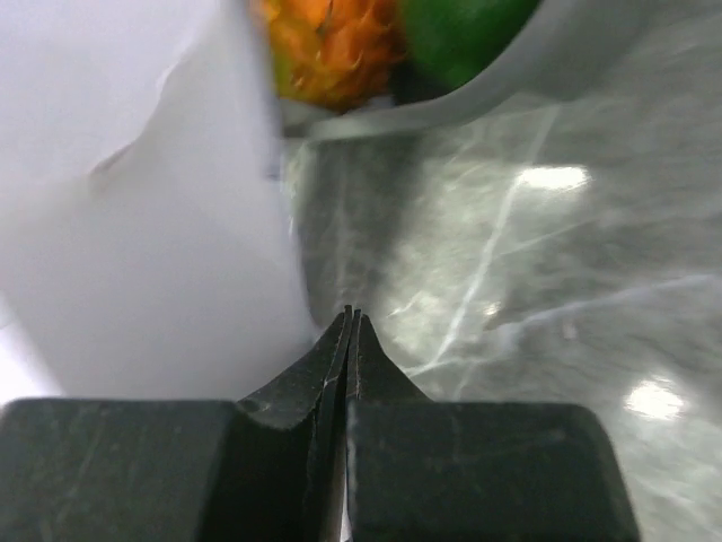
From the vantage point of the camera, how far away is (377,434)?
32 mm

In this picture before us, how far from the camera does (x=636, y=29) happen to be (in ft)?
0.480

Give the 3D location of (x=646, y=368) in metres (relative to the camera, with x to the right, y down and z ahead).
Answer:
(0.092, 0.033, 0.147)

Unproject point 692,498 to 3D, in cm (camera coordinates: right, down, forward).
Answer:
(10.0, 7.1, 13.7)

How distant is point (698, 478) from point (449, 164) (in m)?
0.156

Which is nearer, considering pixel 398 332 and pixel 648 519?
pixel 648 519

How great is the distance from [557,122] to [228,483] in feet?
0.577

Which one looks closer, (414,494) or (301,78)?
(414,494)

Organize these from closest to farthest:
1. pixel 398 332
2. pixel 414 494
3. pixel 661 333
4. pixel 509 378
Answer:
1. pixel 414 494
2. pixel 661 333
3. pixel 509 378
4. pixel 398 332

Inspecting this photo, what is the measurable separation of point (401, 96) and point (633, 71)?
109mm

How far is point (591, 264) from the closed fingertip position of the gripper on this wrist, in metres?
0.090

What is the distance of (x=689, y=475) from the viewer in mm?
137

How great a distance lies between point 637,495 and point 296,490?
14.5 centimetres

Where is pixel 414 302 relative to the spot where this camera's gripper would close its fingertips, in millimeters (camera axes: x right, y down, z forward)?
(30, 0, 96)

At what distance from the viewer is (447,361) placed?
0.225 m

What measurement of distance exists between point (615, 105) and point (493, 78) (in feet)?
0.166

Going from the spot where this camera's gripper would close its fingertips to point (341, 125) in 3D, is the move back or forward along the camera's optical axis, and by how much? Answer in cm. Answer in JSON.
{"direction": "forward", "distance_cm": 3.3}

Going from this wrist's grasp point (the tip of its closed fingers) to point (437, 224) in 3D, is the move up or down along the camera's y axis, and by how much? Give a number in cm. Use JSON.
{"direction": "up", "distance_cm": 4.1}

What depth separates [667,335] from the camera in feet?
0.464

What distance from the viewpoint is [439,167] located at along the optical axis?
0.740 ft

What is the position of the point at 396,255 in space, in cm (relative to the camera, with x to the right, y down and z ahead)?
(1.6, -0.7, 25.8)

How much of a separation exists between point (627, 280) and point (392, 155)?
149 mm

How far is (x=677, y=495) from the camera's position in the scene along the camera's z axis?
14.0cm

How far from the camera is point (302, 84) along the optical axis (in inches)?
8.46

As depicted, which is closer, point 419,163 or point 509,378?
point 509,378

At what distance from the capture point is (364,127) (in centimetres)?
17.0

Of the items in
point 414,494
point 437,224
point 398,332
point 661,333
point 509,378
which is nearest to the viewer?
point 414,494
